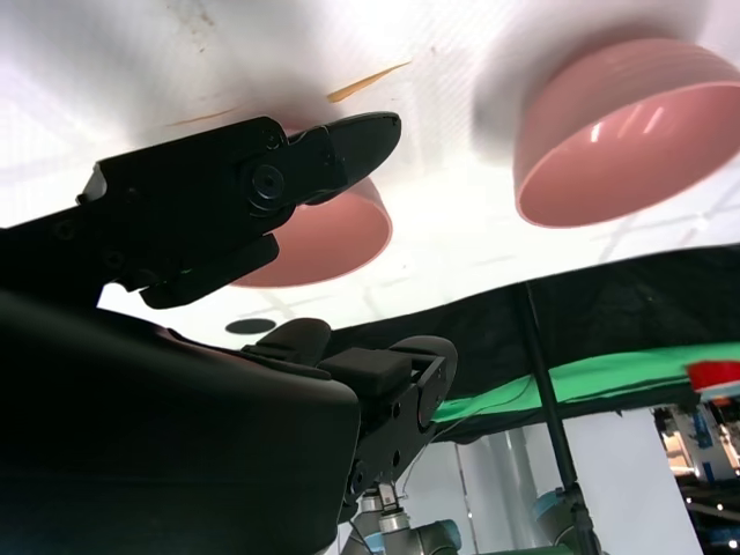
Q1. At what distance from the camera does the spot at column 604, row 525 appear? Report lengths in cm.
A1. roughly 187.0 cm

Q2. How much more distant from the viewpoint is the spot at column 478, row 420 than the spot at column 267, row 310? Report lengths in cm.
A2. roughly 59.2 cm

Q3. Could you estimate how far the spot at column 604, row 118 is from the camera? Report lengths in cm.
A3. roughly 19.6 cm

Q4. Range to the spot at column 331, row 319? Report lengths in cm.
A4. roughly 56.1 cm

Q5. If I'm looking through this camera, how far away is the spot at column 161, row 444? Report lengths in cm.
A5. roughly 6.1 cm

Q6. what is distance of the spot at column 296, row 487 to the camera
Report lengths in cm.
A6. roughly 8.0 cm

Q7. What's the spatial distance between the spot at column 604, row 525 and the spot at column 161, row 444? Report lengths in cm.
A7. roughly 228.9 cm

